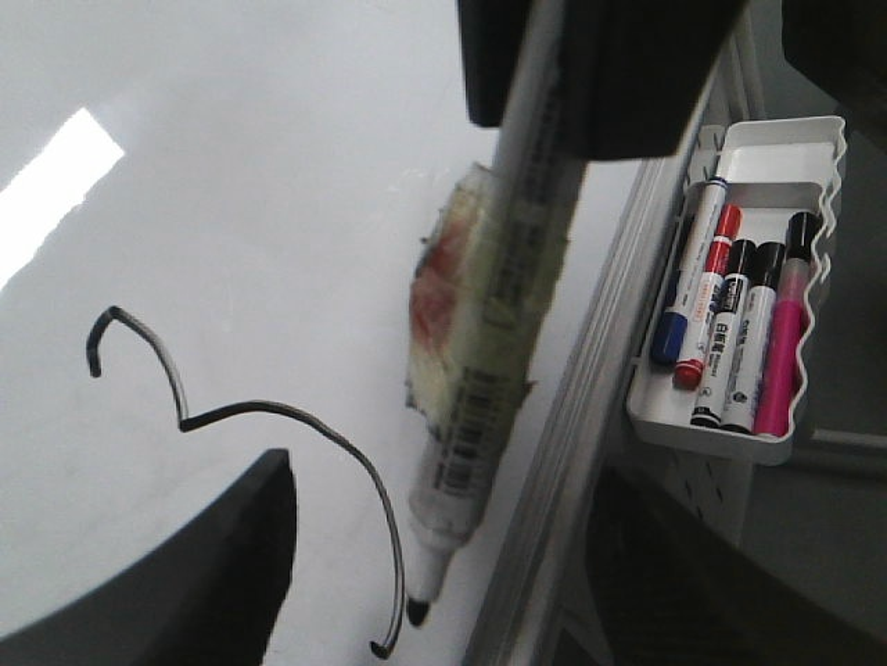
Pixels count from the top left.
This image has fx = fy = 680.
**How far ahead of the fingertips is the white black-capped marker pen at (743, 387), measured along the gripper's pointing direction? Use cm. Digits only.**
23.8

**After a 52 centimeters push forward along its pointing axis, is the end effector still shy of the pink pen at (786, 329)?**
nope

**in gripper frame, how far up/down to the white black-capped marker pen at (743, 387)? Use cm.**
down by 10.2

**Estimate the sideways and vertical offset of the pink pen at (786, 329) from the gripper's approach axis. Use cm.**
right by 19.9 / down by 7.8

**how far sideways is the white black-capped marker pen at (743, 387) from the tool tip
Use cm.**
right by 16.8

